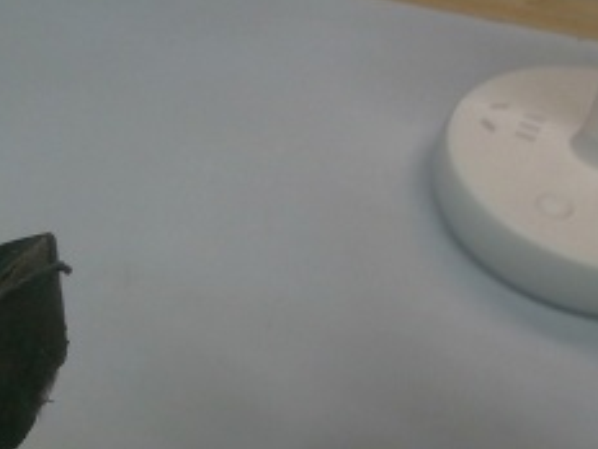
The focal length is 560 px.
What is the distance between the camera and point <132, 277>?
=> I'd say 8.4 inches.
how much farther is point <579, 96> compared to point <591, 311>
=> Something like 1.7 inches.
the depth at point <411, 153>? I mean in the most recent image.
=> The camera is 10.1 inches from point <411, 153>.
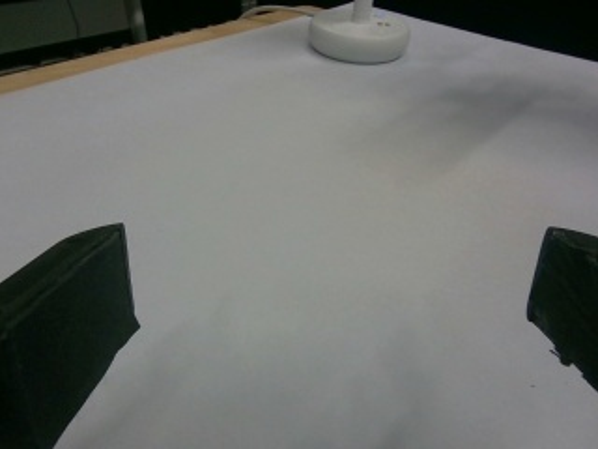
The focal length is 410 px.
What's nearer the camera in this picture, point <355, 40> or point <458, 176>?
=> Point <458, 176> is closer.
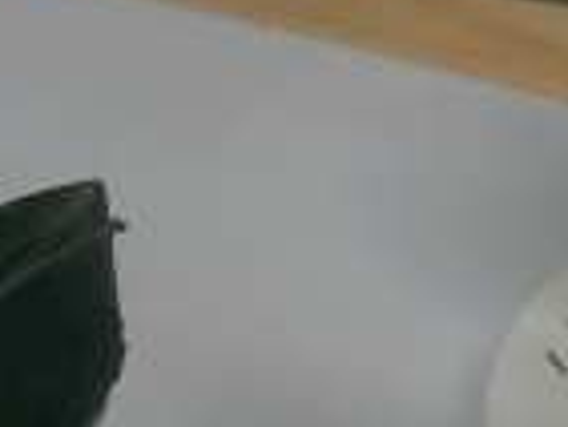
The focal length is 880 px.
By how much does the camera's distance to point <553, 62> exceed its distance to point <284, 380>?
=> Something like 4.9 inches.
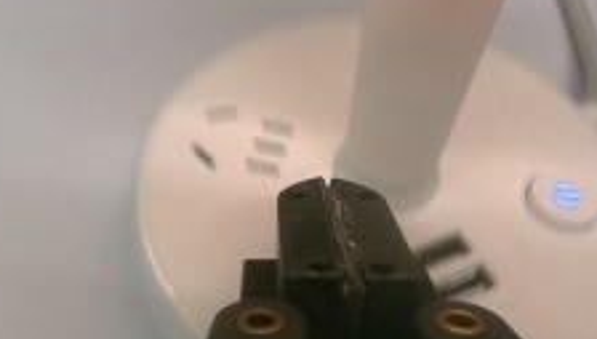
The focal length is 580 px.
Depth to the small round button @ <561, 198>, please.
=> It's about 5.2 inches away.
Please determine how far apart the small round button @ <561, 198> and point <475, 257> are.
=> 1.0 inches or so.
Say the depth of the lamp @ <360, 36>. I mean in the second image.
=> The depth is 17.1 inches.
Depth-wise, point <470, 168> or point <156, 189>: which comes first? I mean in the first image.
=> It's point <470, 168>.
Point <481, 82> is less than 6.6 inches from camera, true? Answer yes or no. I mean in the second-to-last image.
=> no
